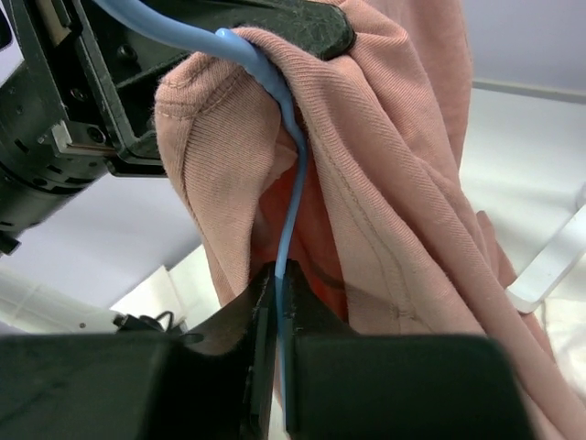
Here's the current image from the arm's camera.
Which is nearer to the camera, would you say: the pink shirt at (403,174) or the spot at pixel (136,241)?
the pink shirt at (403,174)
Depth to the spot at pixel (103,327), please. In cm, please.
approx. 43.7 cm
Tell me how far it is between the pink shirt at (403,174) and the spot at pixel (554,235). In cm, please.
approx. 42.6 cm
If you stretched a string from the spot at pixel (136,241) straight to the spot at pixel (171,305), how long would it be, in cm?
approx. 15.5 cm
Is the spot at pixel (514,52) nearer to the point the photo was taken from than the spot at pixel (203,79)? Return a boolean.
false
How much farther than the spot at pixel (536,115) is the spot at pixel (171,305) from the camera, in cm?
approx. 9.0 cm
Camera distance of the spot at pixel (554,235), in cm?
approx. 43.2 cm
